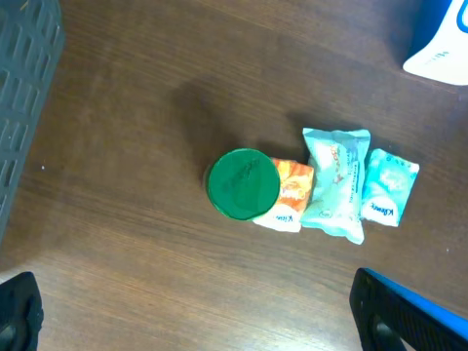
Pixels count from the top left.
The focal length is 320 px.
If the robot grabbed the green-lidded jar when it meant to grab the teal tissue packet seen at (393, 172), did it err to the right or left?
Left
From the camera's view, which side of the orange packet seen at (280, 219) faces away from the teal tissue packet seen at (393, 172), right or left, so a sideways reach there won't hit the teal tissue packet seen at (393, 172)?
Left
Of the orange packet seen at (280, 219) and the white scanner, how many sit further right in the photo than the white scanner: one or none?
None
If a tool sweeps the green-lidded jar leftward in the camera image, does the green-lidded jar get closer to the white scanner?
No
